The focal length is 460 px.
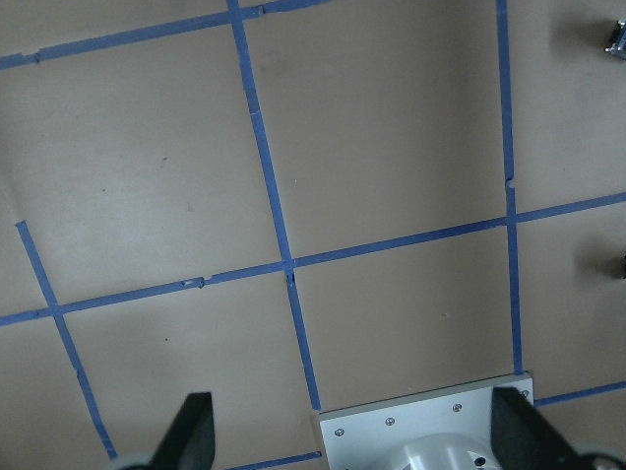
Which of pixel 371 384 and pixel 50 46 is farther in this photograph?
pixel 371 384

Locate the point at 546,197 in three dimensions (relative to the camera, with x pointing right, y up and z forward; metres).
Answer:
(0.243, 0.039, 0.474)

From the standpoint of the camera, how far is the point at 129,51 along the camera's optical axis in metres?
0.405

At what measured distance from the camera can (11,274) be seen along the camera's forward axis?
46.2cm

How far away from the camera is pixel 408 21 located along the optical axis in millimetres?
412

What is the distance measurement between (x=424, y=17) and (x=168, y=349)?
421 mm

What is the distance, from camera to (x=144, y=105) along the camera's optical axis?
0.420 meters

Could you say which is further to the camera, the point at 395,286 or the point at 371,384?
the point at 371,384

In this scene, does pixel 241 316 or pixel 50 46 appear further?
pixel 241 316

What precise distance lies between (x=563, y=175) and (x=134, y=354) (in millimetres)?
491

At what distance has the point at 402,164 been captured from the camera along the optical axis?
45.3 cm

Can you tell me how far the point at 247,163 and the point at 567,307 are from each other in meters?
0.390

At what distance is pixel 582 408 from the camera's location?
56.1cm

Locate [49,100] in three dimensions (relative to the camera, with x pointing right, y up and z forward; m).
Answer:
(-0.239, 0.121, 0.414)

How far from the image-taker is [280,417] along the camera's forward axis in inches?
21.13

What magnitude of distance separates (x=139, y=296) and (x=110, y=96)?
0.653 feet

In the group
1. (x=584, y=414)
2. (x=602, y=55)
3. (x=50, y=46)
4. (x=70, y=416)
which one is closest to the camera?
(x=50, y=46)

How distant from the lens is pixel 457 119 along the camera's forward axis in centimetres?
44.3

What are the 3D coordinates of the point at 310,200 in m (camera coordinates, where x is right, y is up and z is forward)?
(-0.002, 0.034, 0.458)

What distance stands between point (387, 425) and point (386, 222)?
9.64 inches

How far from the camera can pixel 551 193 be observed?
473 millimetres

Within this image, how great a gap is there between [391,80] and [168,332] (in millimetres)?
344

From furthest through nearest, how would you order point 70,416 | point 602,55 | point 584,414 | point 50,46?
point 584,414 → point 70,416 → point 602,55 → point 50,46
